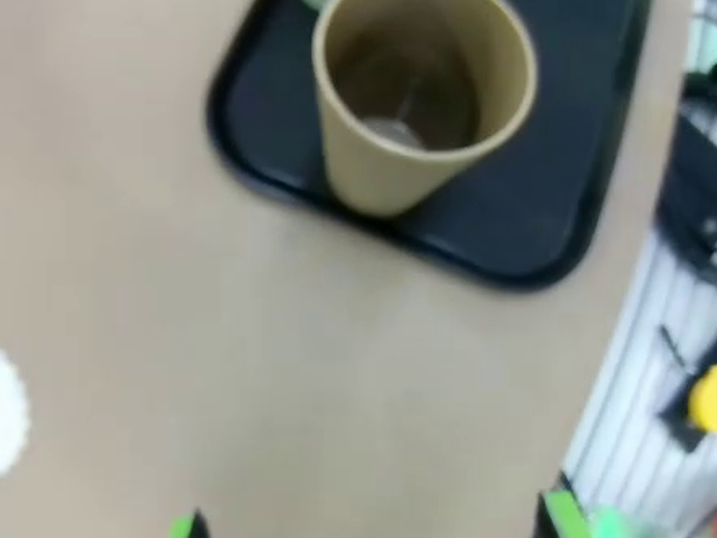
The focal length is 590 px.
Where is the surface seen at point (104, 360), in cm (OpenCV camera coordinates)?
(-14.0, 4.9, 30.2)

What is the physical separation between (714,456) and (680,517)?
0.074m

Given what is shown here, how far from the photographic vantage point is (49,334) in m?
0.298

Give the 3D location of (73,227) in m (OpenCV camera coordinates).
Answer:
(-0.158, -0.026, 0.303)

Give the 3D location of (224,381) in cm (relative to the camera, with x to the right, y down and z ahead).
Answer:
(-7.2, 6.1, 31.0)

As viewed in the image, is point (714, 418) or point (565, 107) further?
point (714, 418)

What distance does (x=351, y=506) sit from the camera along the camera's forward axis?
1.037 ft

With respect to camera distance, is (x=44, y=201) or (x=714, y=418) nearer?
(x=44, y=201)

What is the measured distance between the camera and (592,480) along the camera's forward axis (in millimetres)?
495

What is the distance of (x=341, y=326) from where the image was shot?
32.0 cm

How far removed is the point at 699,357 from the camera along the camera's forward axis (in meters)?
0.496

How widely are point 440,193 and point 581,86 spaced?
0.119 meters

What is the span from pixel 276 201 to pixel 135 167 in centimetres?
8.2

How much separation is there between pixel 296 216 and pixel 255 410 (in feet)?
0.356

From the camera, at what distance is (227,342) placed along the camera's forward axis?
1.021 ft

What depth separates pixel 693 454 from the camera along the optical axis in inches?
20.29

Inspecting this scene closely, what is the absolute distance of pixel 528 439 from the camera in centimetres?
33.8

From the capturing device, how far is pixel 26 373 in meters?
0.294

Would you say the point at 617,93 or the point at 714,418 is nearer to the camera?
the point at 617,93

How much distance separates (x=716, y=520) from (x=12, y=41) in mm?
736

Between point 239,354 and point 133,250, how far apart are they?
0.269 feet
